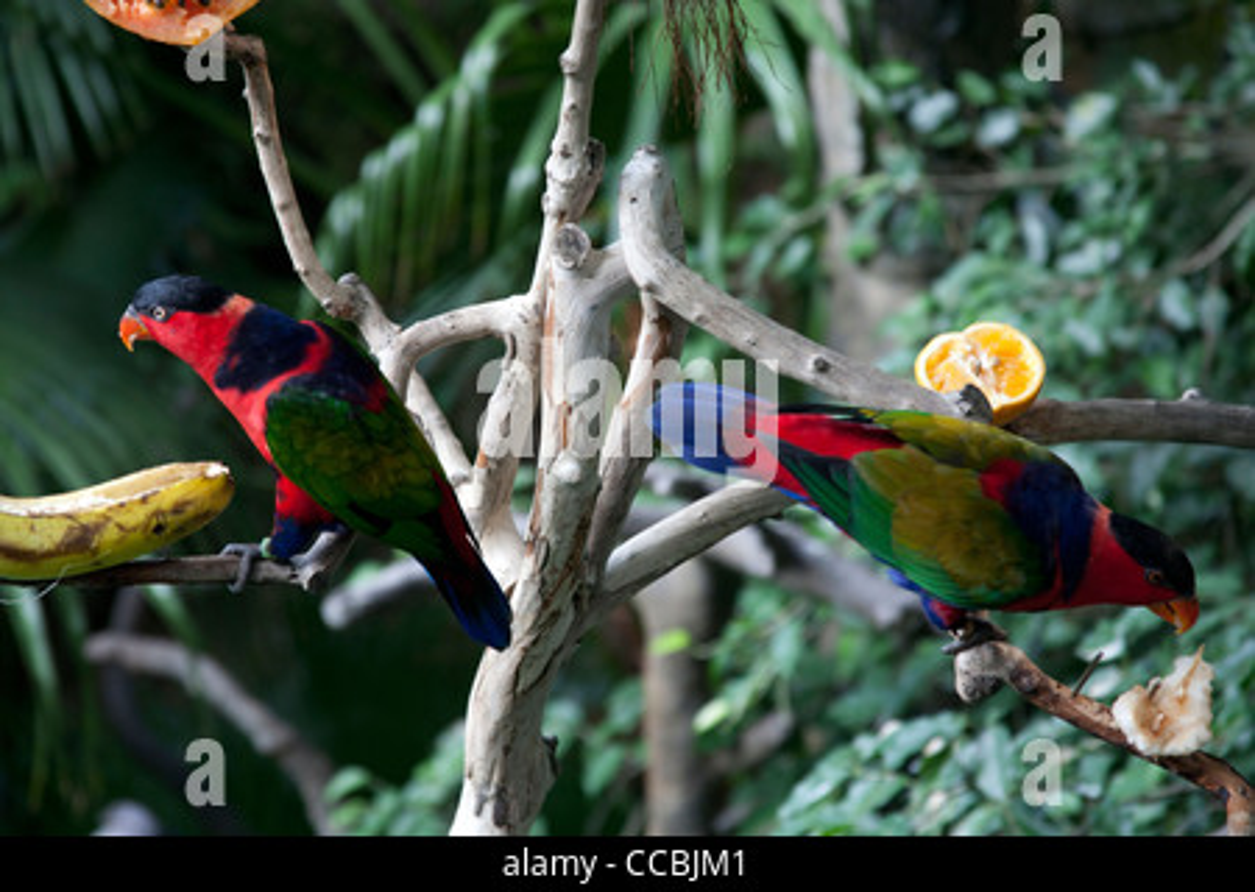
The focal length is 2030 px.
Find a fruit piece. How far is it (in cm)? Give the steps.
Pixel: (985, 366)
Edge pixels: (918, 355), (1044, 380)
Apparent size = sqrt((1044 - 918)**2 + (380 - 355)**2) = 128 px
True size ~ 7.1 cm
Distance from the camera = focal length * true size / apparent size = 2030 * 7.1 / 128 = 112.6 cm
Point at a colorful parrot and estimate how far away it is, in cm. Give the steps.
Pixel: (941, 505)
Edge pixels: (656, 405), (1197, 600)
Apparent size = sqrt((1197 - 656)**2 + (600 - 405)**2) = 575 px
True size ~ 28.1 cm
Distance from the camera = focal length * true size / apparent size = 2030 * 28.1 / 575 = 99.2 cm
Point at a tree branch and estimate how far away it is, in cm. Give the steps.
Pixel: (283, 174)
Edge pixels: (232, 32), (330, 313)
Apparent size = sqrt((330 - 232)**2 + (313 - 32)**2) = 298 px
True size ~ 15.6 cm
Distance from the camera = focal length * true size / apparent size = 2030 * 15.6 / 298 = 106.3 cm
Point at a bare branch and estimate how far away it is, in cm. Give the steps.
Pixel: (734, 313)
Edge pixels: (620, 216), (952, 413)
Apparent size = sqrt((952 - 620)**2 + (413 - 216)**2) = 386 px
True size ~ 19.7 cm
Distance from the camera = focal length * true size / apparent size = 2030 * 19.7 / 386 = 103.6 cm
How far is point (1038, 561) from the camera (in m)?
0.975
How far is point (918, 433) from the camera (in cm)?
101.2
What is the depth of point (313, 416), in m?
0.968
